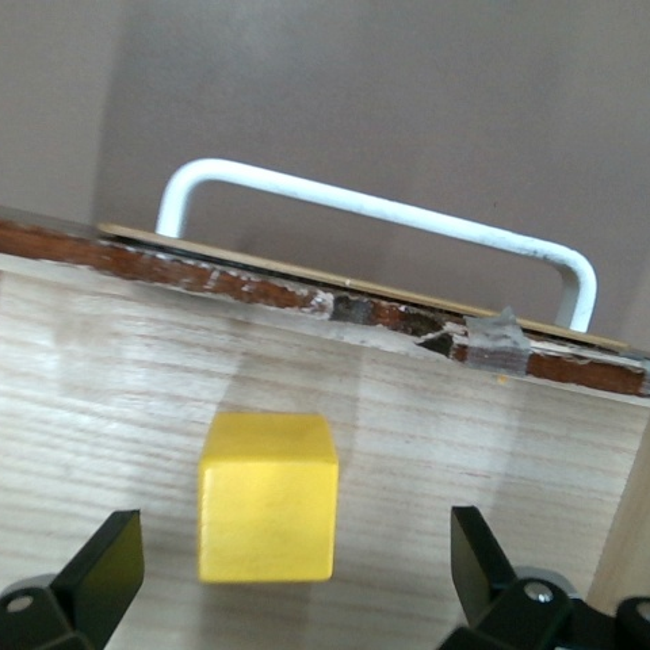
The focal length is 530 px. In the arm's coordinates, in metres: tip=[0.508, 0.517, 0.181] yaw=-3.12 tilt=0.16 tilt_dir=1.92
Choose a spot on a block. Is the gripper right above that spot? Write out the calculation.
Block: at (267, 494)
Where the gripper would land: (296, 487)
Offset right in the image ≈ -0.010 m
Offset up in the image ≈ -0.002 m
Image right, in the arm's axes = (cos(yaw), sin(yaw)) = (cos(-3.12), sin(-3.12)) = (-1.000, -0.022)
Image up, in the arm's axes = (-sin(yaw), cos(yaw)) = (0.022, -1.000)
Move = offset right × image right + offset up × image up = -0.010 × (-1.000, -0.022) + (-0.002) × (0.022, -1.000) = (0.010, 0.002) m
Target = tip + move = (0.508, 0.517) + (0.010, 0.002) = (0.518, 0.519) m
Length of the move = √(0.010² + 0.002²) = 0.010 m
Lined up (within 0.02 m)? 0.010 < 0.02, so yes
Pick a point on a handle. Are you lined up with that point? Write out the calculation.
Handle: at (379, 207)
Where the gripper would land: (296, 487)
Offset right in the image ≈ 0.032 m
Offset up in the image ≈ 0.092 m
Image right, in the arm's axes = (cos(yaw), sin(yaw)) = (cos(-3.12), sin(-3.12)) = (-1.000, -0.022)
Image up, in the arm's axes = (-sin(yaw), cos(yaw)) = (0.022, -1.000)
Move = offset right × image right + offset up × image up = 0.032 × (-1.000, -0.022) + 0.092 × (0.022, -1.000) = (-0.030, -0.093) m
Target = tip + move = (0.508, 0.517) + (-0.030, -0.093) = (0.478, 0.424) m
Length of the move = √((-0.030)² + (-0.093)²) = 0.098 m
Lined up (within 0.02 m)? 0.098 ≥ 0.02, so no
